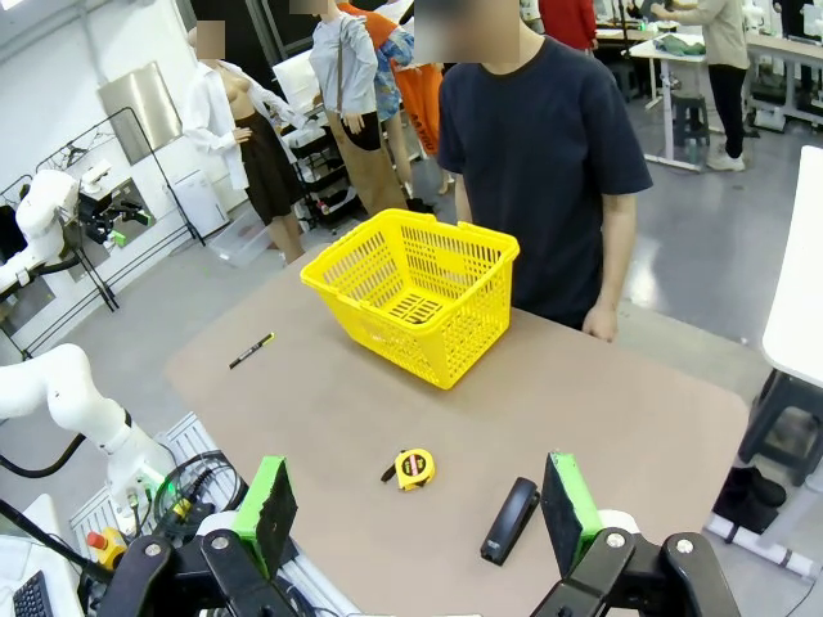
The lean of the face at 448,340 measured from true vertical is 11 deg.
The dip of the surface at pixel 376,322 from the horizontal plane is 81 deg.
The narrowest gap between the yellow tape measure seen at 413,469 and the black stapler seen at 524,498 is 0.134 m.
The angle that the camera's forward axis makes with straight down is 53 deg.
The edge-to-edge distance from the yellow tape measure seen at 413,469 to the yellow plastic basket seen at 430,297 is 0.111 m.
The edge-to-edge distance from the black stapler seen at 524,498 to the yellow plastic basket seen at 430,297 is 0.219 m.
